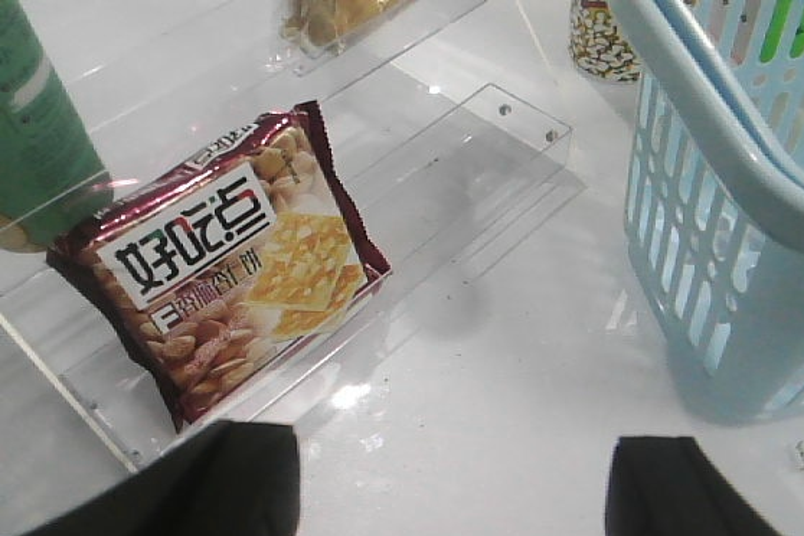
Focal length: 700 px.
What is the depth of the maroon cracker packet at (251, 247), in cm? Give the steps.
Actual size ≈ 13.6 cm
Edges: (119, 334), (343, 187)
Apparent size = √((343 − 119)² + (334 − 187)²) = 268 px
Distance from the camera = focal length × actual size ÷ apparent size = 700 × 13.6 ÷ 268 = 35.5 cm
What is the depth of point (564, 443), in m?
0.385
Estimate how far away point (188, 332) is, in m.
0.346
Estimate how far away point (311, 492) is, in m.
0.369
